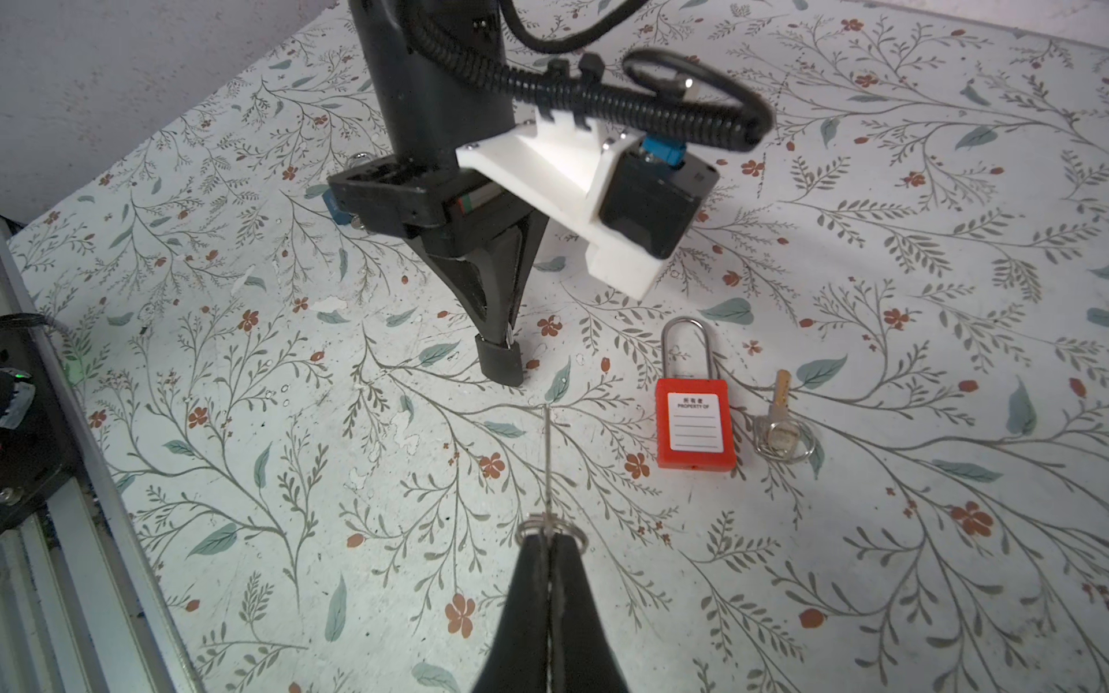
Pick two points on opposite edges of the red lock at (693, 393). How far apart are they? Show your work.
Actual size ≈ 3.9 cm
Opposite edges: (656, 394), (727, 393)
Size in pixels = sqrt((727 - 656)^2 + (394 - 393)^2) = 71 px
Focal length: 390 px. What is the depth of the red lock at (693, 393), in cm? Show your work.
Distance = focal length * actual size / size in pixels = 390 * 3.9 / 71 = 21.4 cm
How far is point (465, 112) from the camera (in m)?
0.151
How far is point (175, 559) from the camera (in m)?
0.249
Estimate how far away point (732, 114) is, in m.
0.102
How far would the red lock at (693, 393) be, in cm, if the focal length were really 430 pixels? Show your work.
Distance = focal length * actual size / size in pixels = 430 * 3.9 / 71 = 23.6 cm
